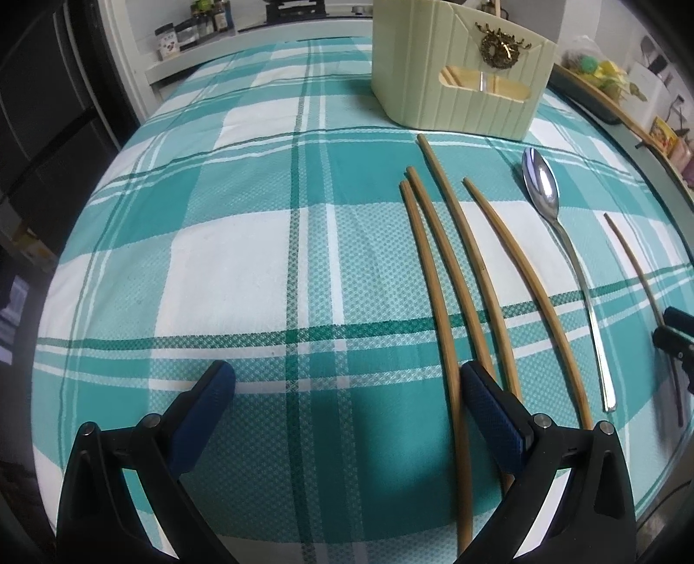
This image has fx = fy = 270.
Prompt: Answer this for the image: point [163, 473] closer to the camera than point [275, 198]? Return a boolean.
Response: True

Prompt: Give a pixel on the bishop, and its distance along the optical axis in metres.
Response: This image doesn't seem to have a bishop in it.

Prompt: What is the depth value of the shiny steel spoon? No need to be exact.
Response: 0.15 m

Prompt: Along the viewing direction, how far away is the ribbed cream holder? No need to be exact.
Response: 0.15 m

